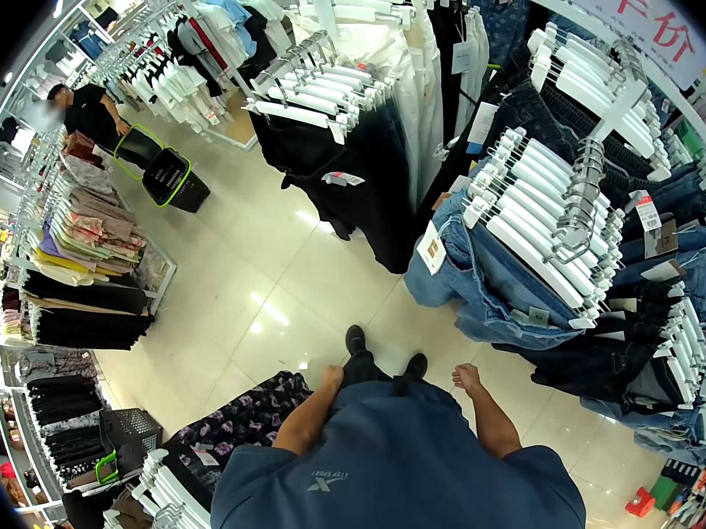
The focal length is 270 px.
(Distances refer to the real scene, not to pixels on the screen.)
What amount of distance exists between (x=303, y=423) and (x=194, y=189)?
2279 mm

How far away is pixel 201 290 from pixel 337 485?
2.007 meters

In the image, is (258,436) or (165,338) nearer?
(258,436)

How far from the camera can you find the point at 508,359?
129.3cm

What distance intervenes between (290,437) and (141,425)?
209.1cm

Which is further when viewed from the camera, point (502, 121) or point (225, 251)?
point (225, 251)

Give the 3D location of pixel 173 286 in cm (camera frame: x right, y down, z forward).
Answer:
(-151.7, 15.6, 192.5)

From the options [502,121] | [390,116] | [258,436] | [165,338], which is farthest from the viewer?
[165,338]

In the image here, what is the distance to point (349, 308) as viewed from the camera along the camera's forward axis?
158.2 centimetres

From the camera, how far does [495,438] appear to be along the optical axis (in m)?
0.379

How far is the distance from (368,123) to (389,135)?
8.1 cm

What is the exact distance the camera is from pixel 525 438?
4.120 ft

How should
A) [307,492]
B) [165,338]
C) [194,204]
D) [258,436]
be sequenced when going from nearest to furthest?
[307,492] → [258,436] → [165,338] → [194,204]

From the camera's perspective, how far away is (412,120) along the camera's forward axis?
589 millimetres

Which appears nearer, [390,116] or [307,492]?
[307,492]

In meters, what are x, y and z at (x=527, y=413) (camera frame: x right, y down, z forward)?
(1.099, 0.926, 1.251)

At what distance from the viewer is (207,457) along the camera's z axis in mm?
454

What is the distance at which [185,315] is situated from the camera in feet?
6.015

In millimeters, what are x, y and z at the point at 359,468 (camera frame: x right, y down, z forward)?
(4, 219, 232)

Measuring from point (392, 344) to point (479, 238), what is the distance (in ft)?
3.728

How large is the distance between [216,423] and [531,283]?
847 millimetres

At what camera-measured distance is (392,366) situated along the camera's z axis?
57.79 inches

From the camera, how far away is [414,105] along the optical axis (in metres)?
0.544
